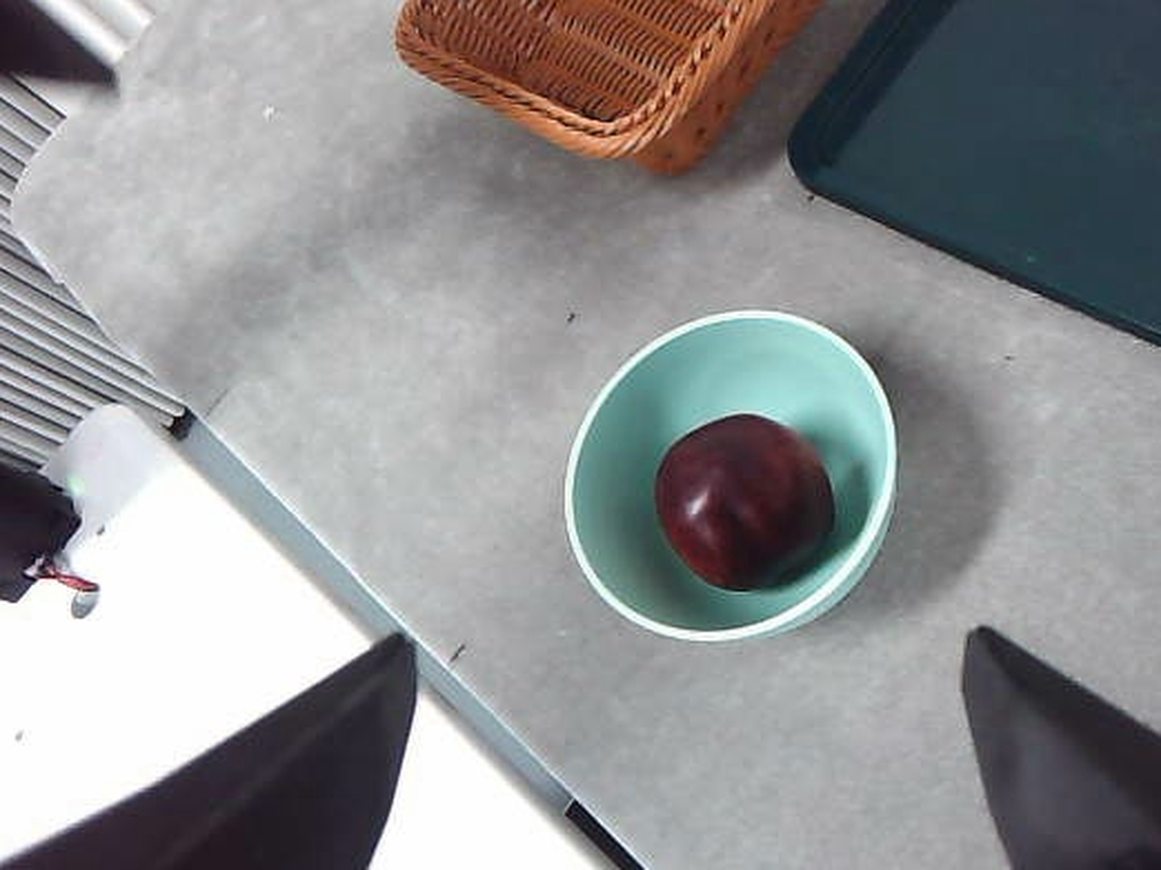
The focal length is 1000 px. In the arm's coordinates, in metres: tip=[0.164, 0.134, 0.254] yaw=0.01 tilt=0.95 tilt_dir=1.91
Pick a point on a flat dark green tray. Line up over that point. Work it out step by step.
Flat dark green tray: pixel (1117, 139)
Going straight down, the gripper lands at: (997, 860)
Offset right in the image ≈ 0.083 m
Offset up in the image ≈ 0.252 m
Image right, in the arm's axes = (cos(yaw), sin(yaw)) = (cos(0.01), sin(0.01)) = (1.000, 0.010)
Image up, in the arm's axes = (-sin(yaw), cos(yaw)) = (-0.010, 1.000)
Move = offset right × image right + offset up × image up = 0.083 × (1.000, 0.010) + 0.252 × (-0.010, 1.000) = (0.080, 0.253) m
Target = tip + move = (0.164, 0.134) + (0.080, 0.253) = (0.244, 0.387) m
Length of the move = √(0.080² + 0.253²) = 0.265 m
Lined up before the move (within 0.02 m)? 0.265 ≥ 0.02, so no
